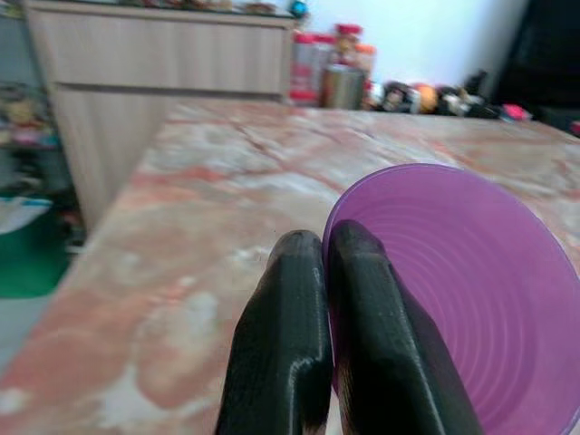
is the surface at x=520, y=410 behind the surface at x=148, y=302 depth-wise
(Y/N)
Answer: N
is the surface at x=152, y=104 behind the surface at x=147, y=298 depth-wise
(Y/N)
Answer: Y
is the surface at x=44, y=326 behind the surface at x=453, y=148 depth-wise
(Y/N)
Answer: N
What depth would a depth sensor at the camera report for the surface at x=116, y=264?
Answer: ~32.6cm
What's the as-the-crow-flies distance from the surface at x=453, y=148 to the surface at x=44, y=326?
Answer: ~68.2cm
